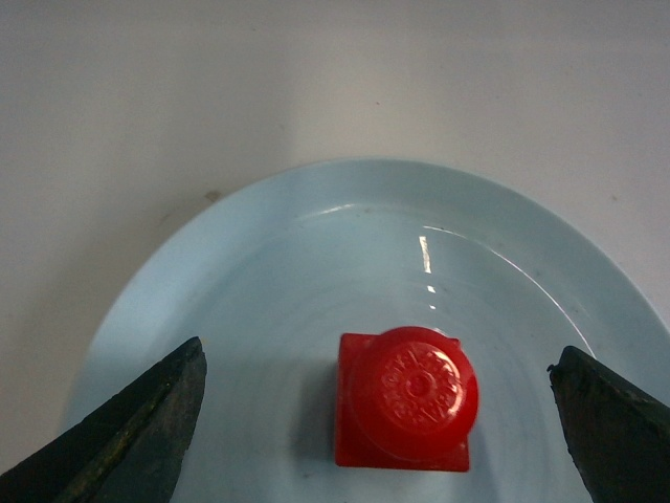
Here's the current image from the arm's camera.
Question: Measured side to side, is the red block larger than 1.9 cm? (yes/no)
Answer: Yes.

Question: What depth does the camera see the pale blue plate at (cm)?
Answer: 15.0 cm.

